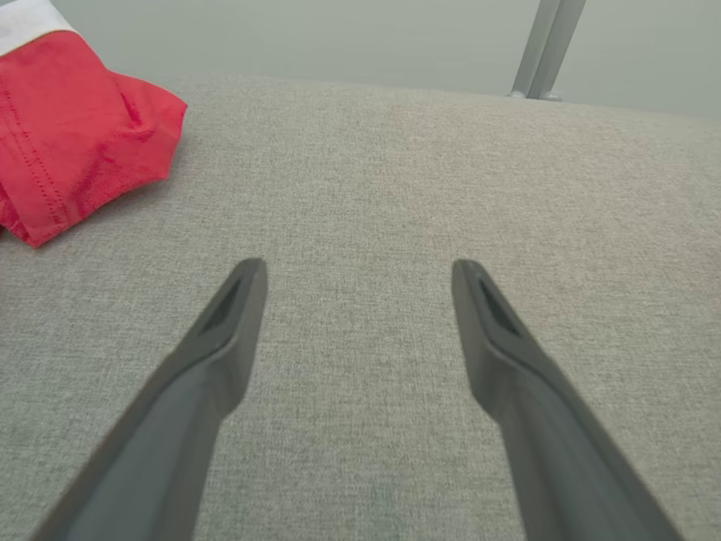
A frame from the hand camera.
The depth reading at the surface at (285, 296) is 8.2 inches.
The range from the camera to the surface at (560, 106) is 16.3 inches.
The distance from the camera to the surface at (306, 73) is 27.3 inches.
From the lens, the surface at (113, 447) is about 2.5 inches away.
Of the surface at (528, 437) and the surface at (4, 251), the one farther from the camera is the surface at (4, 251).
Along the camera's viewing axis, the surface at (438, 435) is 6.9 inches out.
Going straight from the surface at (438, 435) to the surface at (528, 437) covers 4.4 inches.
